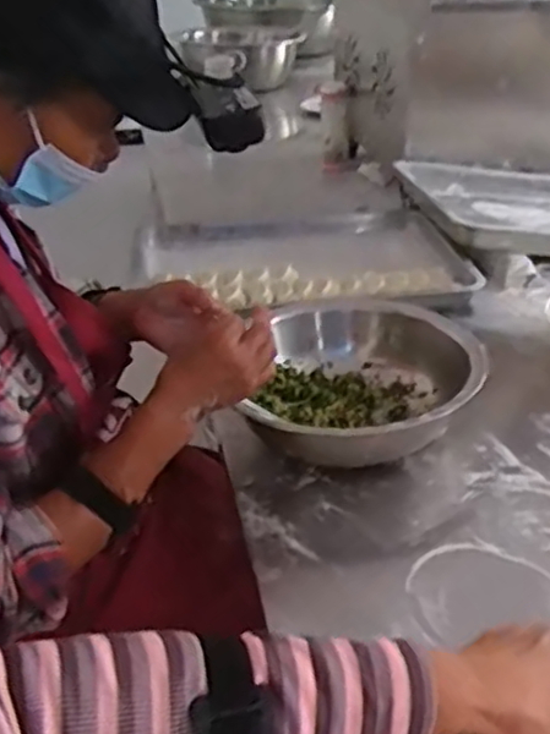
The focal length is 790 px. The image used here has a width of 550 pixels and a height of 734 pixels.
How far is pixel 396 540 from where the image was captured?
70.5 cm

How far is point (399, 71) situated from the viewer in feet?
4.65

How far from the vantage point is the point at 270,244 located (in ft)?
4.37

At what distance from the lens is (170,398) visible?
68.3cm

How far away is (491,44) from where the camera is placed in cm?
136.0

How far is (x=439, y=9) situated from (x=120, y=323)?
2.742 feet

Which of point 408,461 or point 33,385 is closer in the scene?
point 33,385

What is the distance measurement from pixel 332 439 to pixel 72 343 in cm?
24.7

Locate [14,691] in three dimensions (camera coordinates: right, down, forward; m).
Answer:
(-0.107, 0.135, 0.340)

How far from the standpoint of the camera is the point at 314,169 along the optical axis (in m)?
1.76

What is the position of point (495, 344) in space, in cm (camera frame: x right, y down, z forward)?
(29.9, -3.1, 104.9)

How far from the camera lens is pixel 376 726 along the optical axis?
1.196ft

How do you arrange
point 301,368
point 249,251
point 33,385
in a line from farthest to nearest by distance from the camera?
point 249,251, point 301,368, point 33,385

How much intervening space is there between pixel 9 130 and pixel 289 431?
13.49 inches

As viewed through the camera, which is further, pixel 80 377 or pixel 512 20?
pixel 512 20

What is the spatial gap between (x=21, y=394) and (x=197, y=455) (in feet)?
1.36

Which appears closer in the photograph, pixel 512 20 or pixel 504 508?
pixel 504 508

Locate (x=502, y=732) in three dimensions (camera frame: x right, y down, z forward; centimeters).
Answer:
(11.4, 18.3, 38.4)

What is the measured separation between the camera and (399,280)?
45.18 inches

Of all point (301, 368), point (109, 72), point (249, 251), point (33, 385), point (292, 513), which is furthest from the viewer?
point (249, 251)

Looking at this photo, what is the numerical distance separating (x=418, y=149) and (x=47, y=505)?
1.09m

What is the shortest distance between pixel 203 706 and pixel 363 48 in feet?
5.08

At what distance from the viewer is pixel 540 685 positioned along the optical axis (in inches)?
15.63
